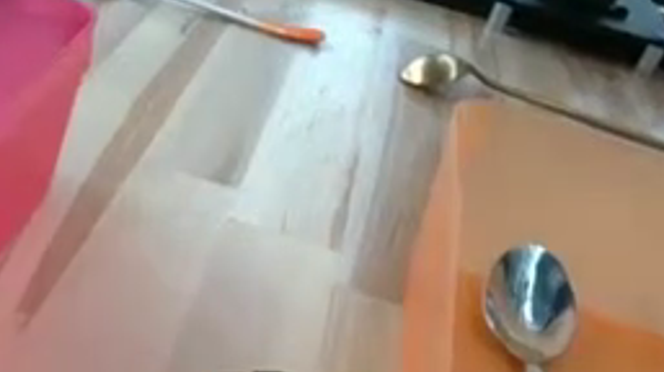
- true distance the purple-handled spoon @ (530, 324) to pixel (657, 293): 0.07 metres.
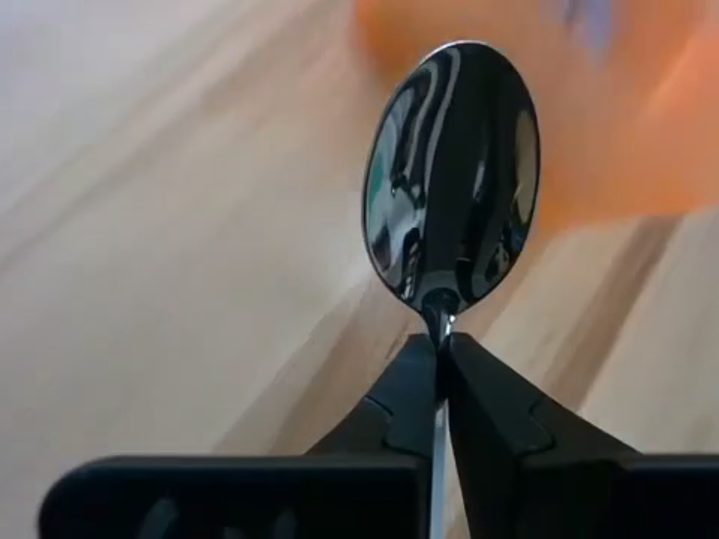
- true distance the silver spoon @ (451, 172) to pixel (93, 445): 0.11 metres.
